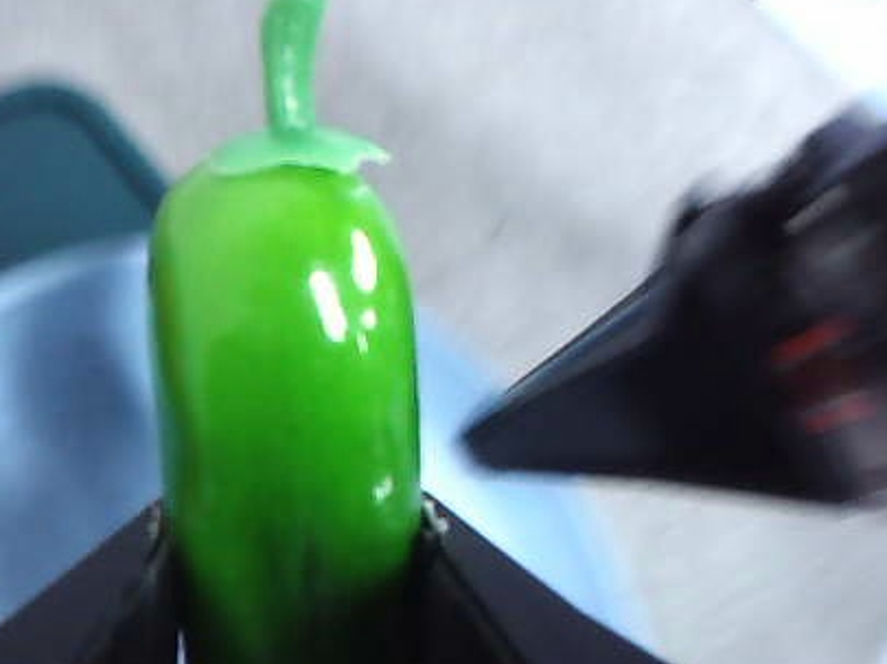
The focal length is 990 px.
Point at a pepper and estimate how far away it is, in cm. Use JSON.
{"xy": [285, 459], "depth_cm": 10.5}
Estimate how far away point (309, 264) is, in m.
0.10
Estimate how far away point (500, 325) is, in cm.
44.4
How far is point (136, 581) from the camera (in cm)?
10.5
